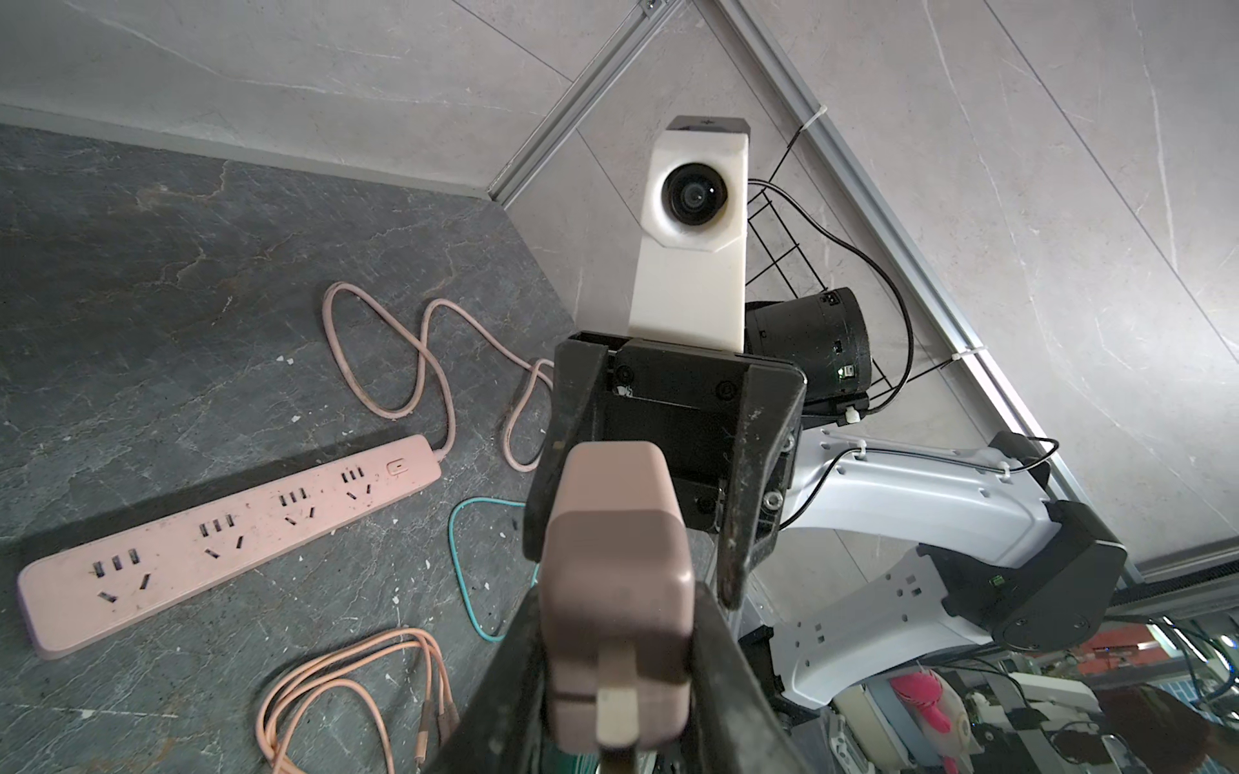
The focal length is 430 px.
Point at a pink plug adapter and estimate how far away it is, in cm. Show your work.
Pixel: (617, 569)
Opposite edges: (539, 598), (694, 595)
Size in pixels = sqrt((694 - 539)^2 + (598 - 595)^2) = 155 px
True size: about 2.4 cm
Depth = focal length * true size / size in pixels = 430 * 2.4 / 155 = 6.7 cm
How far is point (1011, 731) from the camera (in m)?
0.68
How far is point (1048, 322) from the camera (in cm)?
57.9
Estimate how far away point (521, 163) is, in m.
0.79
